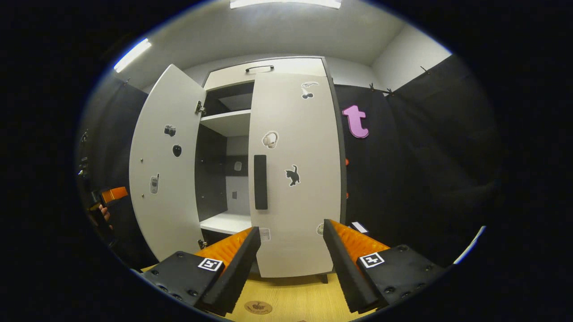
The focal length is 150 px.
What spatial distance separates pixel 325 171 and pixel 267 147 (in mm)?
180

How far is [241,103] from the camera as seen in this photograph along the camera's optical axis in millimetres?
662

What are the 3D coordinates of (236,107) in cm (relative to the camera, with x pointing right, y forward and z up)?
(-27.7, 69.2, 35.8)

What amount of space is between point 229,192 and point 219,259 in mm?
709

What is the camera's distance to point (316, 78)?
1.409 ft

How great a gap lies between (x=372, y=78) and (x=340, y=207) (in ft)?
7.282

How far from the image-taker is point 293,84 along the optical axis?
429 mm

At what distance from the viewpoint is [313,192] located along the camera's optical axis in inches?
15.02

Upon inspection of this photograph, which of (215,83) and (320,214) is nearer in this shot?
(320,214)

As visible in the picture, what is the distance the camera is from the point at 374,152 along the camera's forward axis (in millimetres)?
884

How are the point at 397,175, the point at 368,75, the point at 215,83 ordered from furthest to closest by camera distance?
1. the point at 368,75
2. the point at 397,175
3. the point at 215,83

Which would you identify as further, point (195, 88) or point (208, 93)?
point (208, 93)

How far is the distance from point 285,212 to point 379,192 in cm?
80.7

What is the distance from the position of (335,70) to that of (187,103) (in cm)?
196.1

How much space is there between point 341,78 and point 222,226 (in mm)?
2115

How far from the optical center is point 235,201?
716 millimetres

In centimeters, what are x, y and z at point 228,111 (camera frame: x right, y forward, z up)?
(-33.3, 70.9, 34.0)

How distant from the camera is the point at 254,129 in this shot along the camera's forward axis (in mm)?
413

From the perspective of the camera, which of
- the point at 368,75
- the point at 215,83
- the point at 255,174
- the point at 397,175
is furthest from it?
the point at 368,75

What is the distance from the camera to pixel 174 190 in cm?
34.1

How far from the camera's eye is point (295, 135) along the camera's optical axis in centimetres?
40.2

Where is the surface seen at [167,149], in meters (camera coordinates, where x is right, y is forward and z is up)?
(-0.354, 0.311, 0.052)
